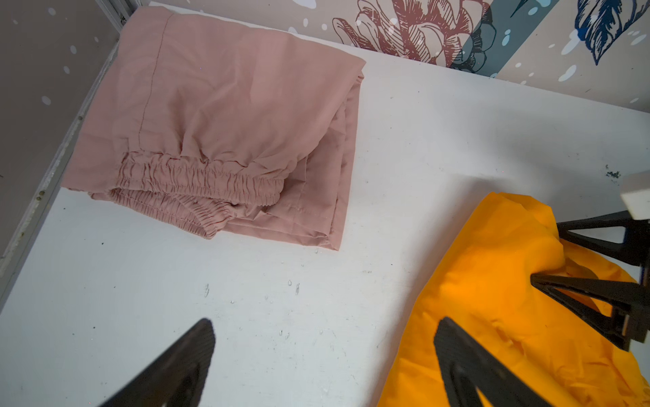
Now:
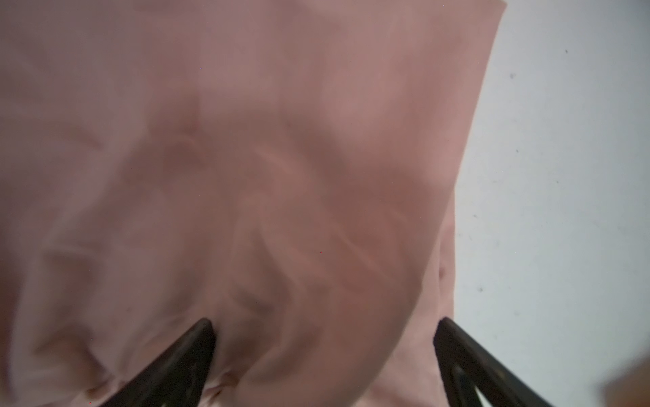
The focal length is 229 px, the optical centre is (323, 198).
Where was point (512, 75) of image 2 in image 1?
[389, 98]
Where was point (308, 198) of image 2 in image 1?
[287, 113]
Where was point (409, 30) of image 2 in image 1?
[329, 65]
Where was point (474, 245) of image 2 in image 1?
[364, 163]
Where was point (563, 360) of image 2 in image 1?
[404, 220]
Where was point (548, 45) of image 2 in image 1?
[408, 88]
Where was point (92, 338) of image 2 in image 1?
[202, 145]
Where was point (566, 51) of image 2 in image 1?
[416, 92]
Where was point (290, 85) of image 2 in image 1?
[286, 79]
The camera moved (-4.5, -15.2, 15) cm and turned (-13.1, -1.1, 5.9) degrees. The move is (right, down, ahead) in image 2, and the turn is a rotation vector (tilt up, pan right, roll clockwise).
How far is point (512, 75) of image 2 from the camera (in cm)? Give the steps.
Match in image 1: (389, 98)
Lens distortion: small, but non-square pixels can throw off triangulation
Depth by eye ≈ 16.4 cm
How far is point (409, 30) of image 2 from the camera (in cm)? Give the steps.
Match in image 1: (329, 65)
Lens distortion: small, but non-square pixels can throw off triangulation
Depth by eye ≈ 10.1 cm
